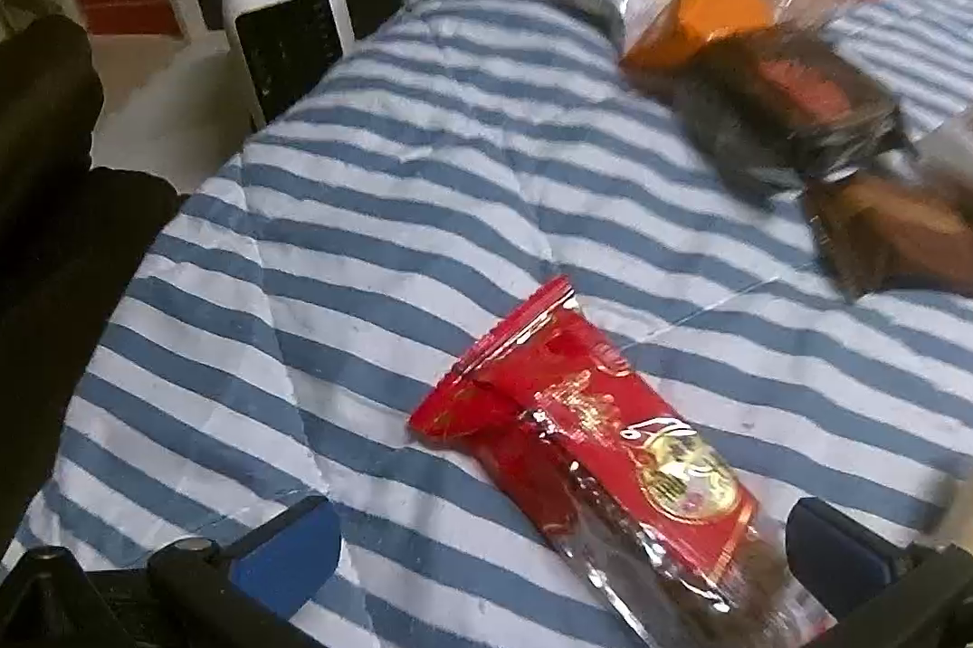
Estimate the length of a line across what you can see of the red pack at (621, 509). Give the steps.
True span ≈ 4.7 cm
Edges: (566, 558), (701, 439)
Apparent span = √((701 - 566)² + (558 - 439)²) = 180 px
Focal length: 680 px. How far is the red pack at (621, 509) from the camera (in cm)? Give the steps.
Distance from the camera = focal length · true span / apparent span = 680 · 4.7 / 180 = 17.8 cm
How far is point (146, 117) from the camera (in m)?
0.70
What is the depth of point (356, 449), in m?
0.19
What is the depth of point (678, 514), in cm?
15.9
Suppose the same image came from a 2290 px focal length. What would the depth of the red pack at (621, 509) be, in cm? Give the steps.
Distance from the camera = focal length · true span / apparent span = 2290 · 4.7 / 180 = 59.8 cm
